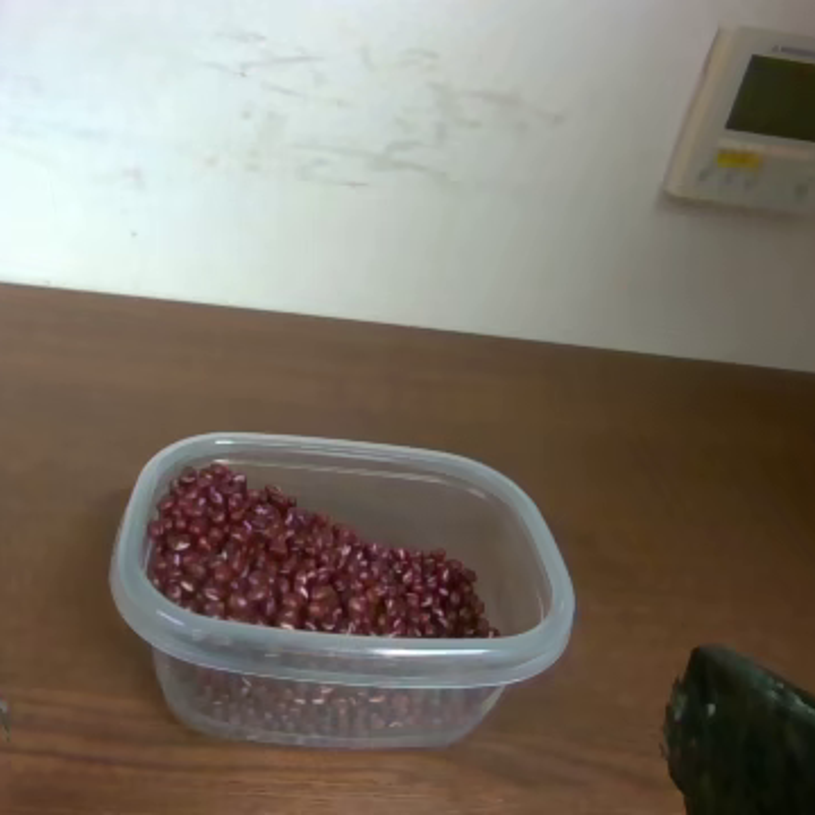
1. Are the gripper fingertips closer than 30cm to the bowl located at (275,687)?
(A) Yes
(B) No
A
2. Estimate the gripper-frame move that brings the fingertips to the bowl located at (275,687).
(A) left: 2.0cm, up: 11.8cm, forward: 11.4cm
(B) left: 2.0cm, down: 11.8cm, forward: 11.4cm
B
